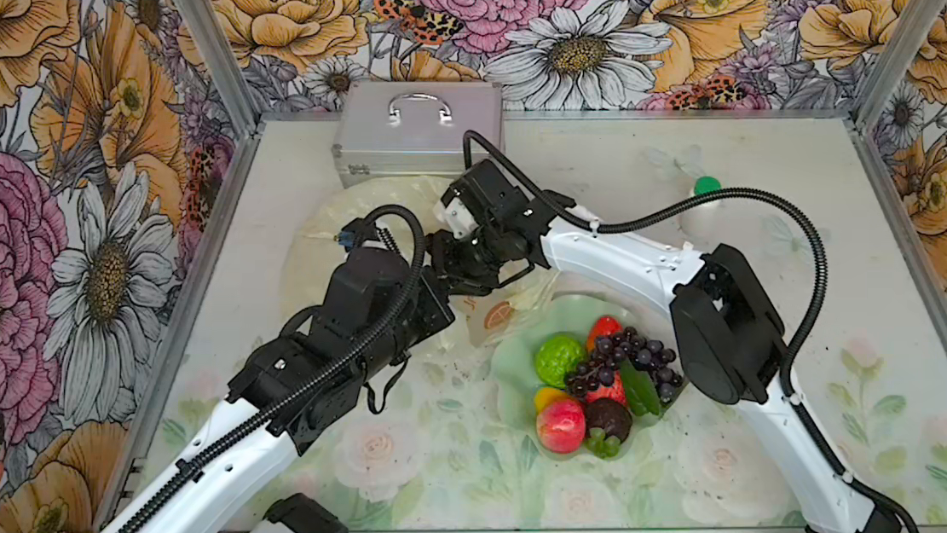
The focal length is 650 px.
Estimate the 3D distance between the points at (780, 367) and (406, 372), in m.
0.369
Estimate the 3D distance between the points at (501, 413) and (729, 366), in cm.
35.5
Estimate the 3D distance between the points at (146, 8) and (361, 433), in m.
0.697
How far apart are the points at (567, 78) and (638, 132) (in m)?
0.170
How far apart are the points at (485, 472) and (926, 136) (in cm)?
91.0
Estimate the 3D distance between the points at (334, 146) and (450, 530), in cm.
56.2
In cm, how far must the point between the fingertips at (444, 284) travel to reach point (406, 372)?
14.0
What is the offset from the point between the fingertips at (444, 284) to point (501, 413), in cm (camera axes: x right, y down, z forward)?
6.6, 17.5, 5.5
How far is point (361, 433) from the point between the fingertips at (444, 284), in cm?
25.4
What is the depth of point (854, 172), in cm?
118.2
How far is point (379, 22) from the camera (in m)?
1.129
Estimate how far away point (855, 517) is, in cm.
64.6
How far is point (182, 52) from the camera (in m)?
1.066
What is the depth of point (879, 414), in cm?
88.0
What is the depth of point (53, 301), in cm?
76.6
